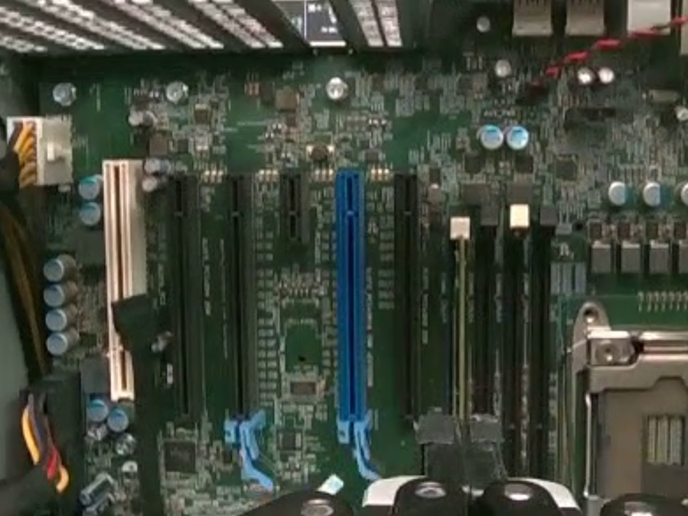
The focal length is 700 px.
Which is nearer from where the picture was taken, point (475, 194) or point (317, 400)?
point (475, 194)

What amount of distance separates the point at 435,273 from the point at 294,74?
89mm

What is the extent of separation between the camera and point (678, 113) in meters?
0.23

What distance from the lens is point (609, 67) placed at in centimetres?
23.9

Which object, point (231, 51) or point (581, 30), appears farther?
point (231, 51)

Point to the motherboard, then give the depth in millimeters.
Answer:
(377,140), 253 millimeters

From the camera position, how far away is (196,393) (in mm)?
265

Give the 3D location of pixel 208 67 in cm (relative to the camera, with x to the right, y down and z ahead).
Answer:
(-4.9, -7.0, 25.6)

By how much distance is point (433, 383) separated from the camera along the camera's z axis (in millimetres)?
261

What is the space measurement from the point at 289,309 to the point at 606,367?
0.390 ft

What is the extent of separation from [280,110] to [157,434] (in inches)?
5.12

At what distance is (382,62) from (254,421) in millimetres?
139

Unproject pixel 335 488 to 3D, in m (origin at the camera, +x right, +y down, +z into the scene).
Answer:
(-0.003, 0.088, 0.270)

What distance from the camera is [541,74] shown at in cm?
24.0

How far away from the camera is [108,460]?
279mm

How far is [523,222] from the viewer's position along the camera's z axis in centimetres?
23.1

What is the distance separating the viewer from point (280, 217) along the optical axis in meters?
0.26
